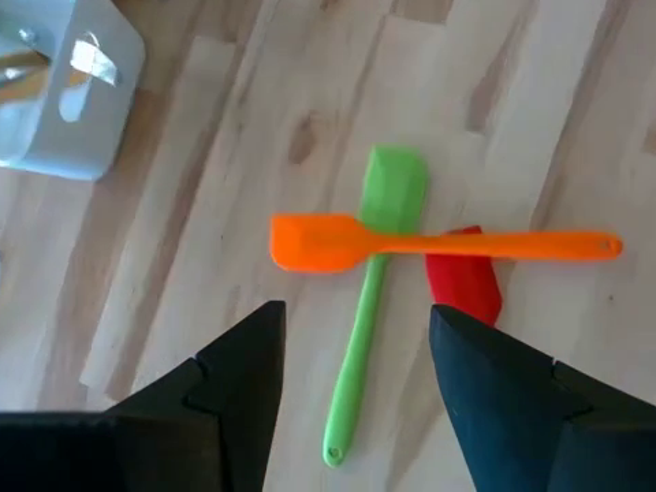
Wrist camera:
(1) Determine the left-right offset of the green spatula at (369,295) from the fingertips.
Solution: 2.5 cm right
(2) How far are you from the orange spatula at (435,245)? Measure from the fingertips.
Solution: roughly 17.1 cm
(3) Compute the distance along the gripper's forward axis from the finger tips to the green spatula at (369,295).
Solution: roughly 15.9 cm
